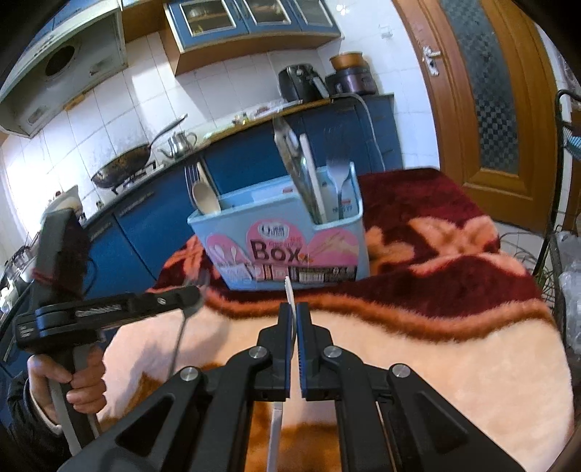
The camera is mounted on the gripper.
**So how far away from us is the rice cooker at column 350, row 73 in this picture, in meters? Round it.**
approx. 0.98 meters

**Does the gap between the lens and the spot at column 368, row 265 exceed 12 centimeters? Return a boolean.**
true

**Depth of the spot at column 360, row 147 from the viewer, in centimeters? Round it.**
approx. 108 centimeters

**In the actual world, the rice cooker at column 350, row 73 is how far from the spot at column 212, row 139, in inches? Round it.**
approx. 39 inches

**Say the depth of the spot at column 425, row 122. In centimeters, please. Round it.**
approx. 103 centimeters

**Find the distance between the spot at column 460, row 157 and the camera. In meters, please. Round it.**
approx. 0.91 meters

